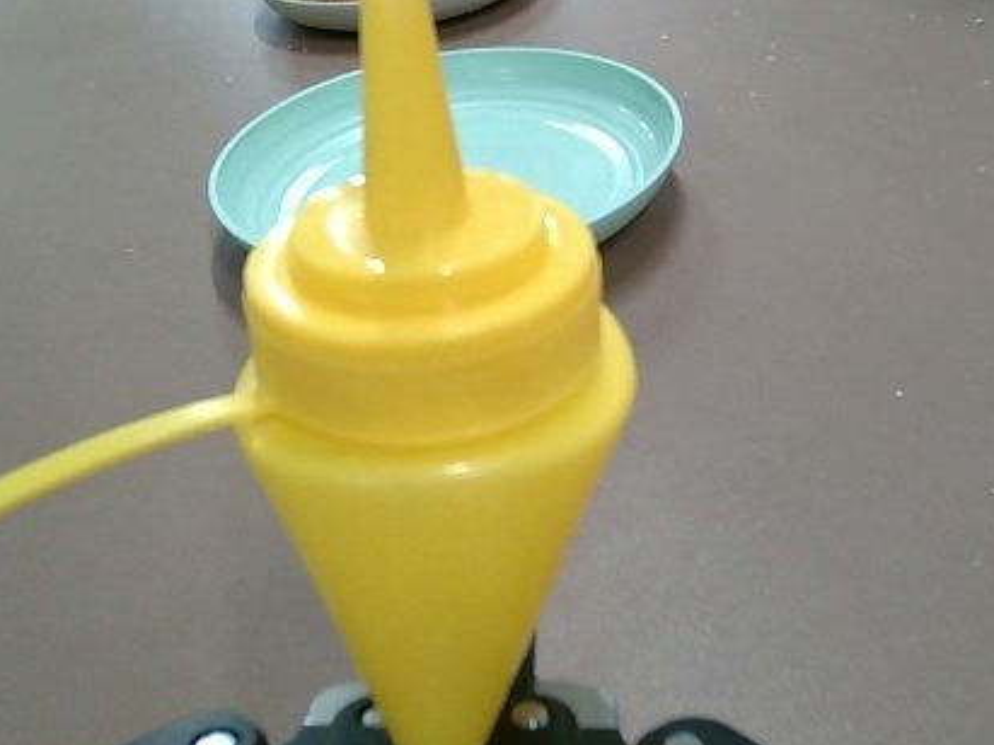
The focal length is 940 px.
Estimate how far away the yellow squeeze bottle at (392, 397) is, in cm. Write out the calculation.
Physical size ≈ 3.3 cm
Endpoints: (255, 351), (601, 469)
Size in pixels = √((601 − 255)² + (469 − 351)²) = 366 px
Depth = focal length × physical size / size in pixels = 940 × 3.3 / 366 = 8.5 cm
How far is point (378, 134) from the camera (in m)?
0.080
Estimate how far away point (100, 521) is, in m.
0.271
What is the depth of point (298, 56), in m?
0.568
